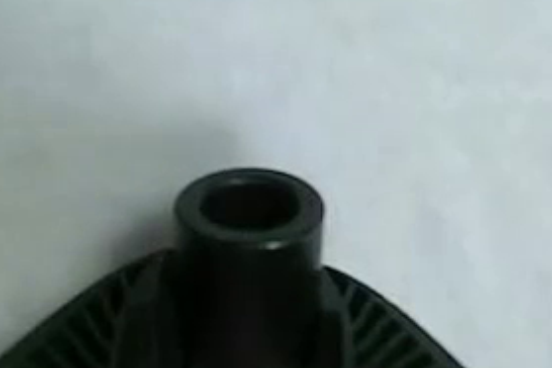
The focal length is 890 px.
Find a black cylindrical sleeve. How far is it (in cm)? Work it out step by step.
Pixel: (248, 309)
Opposite edges: (186, 313), (325, 313)
Apparent size = 325 - 186 = 139 px
Real size: about 1.8 cm
Depth = focal length * real size / apparent size = 890 * 1.8 / 139 = 11.5 cm
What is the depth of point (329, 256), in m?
0.13
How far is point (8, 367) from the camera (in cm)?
10.2
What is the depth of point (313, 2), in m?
0.12
